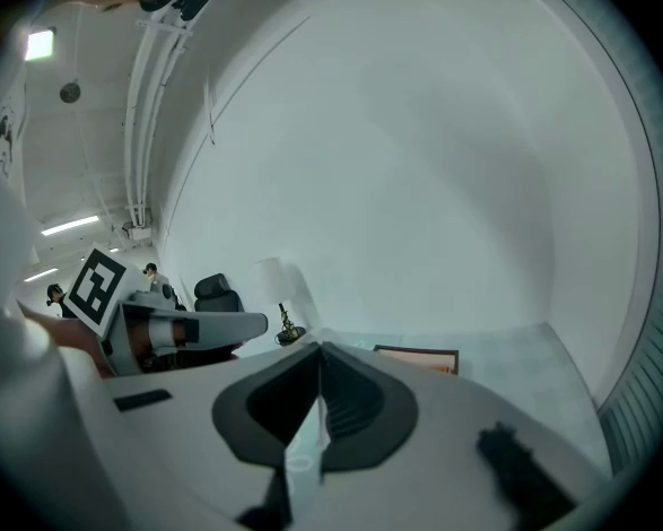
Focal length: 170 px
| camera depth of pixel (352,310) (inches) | 25.1 |
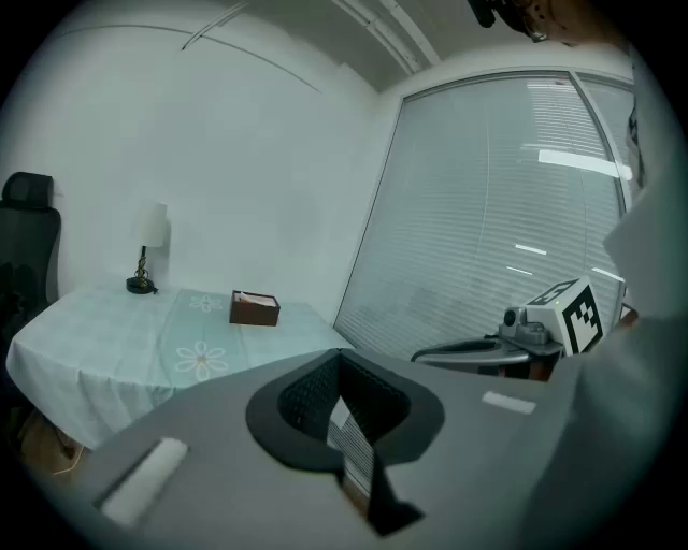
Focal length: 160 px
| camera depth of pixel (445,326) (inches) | 20.2 |
